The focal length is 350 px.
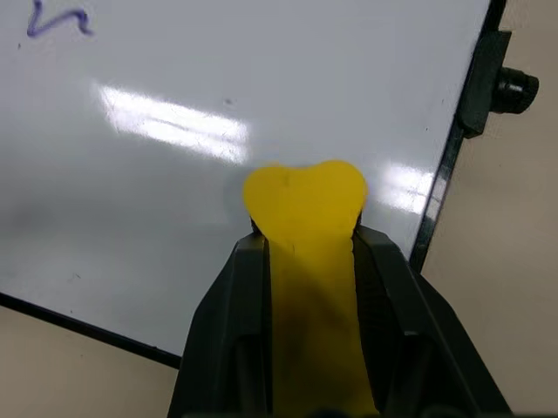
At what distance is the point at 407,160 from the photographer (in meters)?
0.106

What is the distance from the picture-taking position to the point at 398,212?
0.106 m

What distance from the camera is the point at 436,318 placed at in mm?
64

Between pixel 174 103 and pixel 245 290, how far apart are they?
0.072 meters

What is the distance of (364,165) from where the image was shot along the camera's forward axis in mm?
107

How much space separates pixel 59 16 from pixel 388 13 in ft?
0.359

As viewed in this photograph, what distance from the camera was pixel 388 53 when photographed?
0.107m

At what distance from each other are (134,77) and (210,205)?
50mm

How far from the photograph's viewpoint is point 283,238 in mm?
92

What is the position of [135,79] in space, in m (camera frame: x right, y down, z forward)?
(-0.046, -0.043, 0.113)

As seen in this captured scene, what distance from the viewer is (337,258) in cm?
9.0

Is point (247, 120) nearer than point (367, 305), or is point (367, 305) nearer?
point (367, 305)

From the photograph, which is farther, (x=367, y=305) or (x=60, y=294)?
(x=60, y=294)

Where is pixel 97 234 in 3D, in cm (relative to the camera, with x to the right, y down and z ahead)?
(-5.7, 0.8, 11.0)

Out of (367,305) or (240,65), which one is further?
(240,65)

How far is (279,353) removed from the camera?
0.290ft

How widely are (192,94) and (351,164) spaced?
56 mm

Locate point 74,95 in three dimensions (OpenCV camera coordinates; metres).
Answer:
(-0.068, -0.038, 0.115)

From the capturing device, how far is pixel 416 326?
0.204 feet

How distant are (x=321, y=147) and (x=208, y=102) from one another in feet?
0.129

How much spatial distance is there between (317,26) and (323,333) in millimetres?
92
